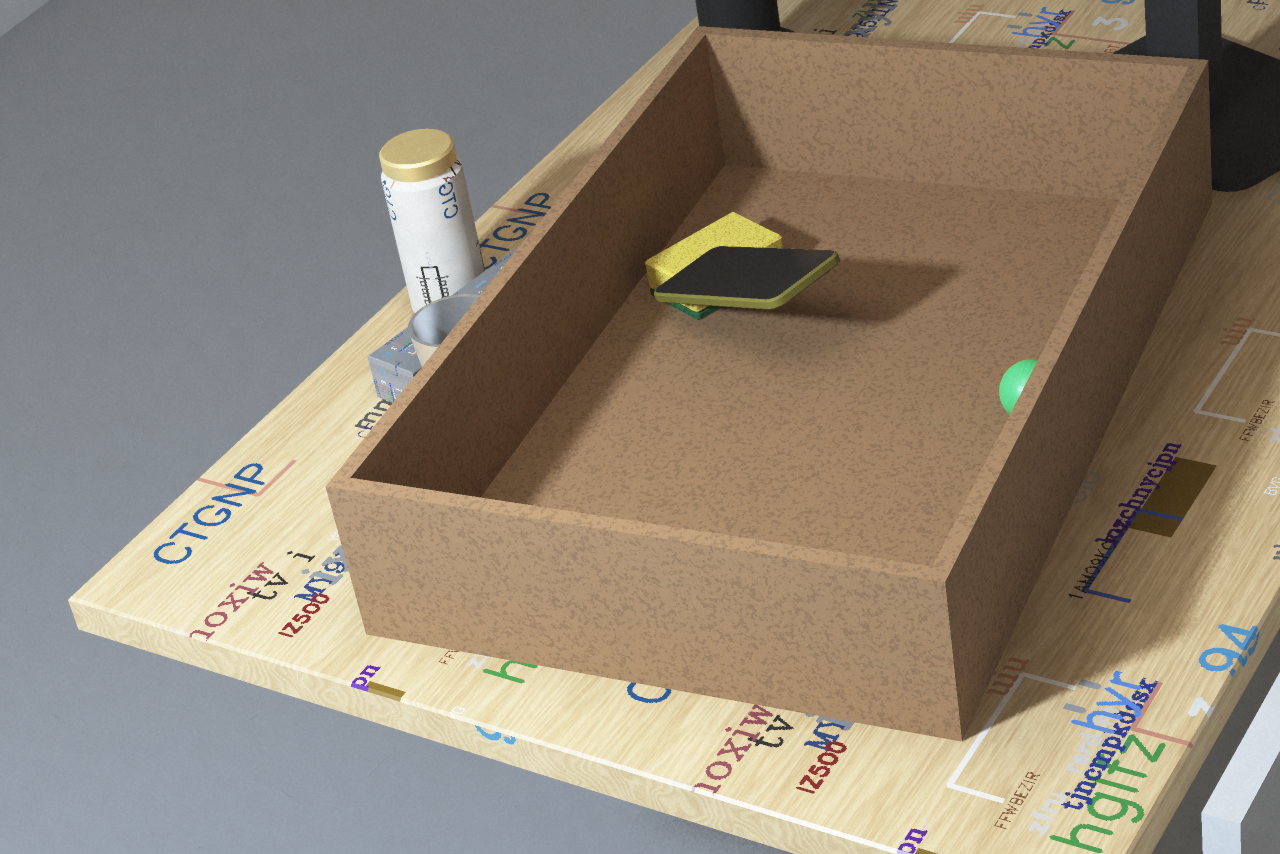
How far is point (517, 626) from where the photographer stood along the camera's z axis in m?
1.608

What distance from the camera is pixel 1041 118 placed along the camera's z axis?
1.939 meters

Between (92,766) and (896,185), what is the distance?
1.304 metres

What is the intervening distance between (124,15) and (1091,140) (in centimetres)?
284.9

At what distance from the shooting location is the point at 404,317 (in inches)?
77.76

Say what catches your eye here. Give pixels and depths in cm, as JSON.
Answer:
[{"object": "phone", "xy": [747, 277], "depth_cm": 182.5}]

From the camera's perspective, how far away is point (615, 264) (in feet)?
6.295

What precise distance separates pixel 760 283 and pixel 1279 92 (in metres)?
0.500

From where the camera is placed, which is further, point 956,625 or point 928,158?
point 928,158

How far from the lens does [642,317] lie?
6.299 feet

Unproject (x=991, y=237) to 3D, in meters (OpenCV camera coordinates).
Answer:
(0.261, -0.141, 1.937)

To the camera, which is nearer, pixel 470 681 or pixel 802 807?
pixel 802 807

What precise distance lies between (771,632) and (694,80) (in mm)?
624

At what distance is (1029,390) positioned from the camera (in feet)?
5.164

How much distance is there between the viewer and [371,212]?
3.783 metres

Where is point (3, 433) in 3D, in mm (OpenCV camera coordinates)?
(-843, 9, 3453)

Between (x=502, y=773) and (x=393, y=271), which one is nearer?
(x=502, y=773)

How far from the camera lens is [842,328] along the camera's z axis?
1.869 metres
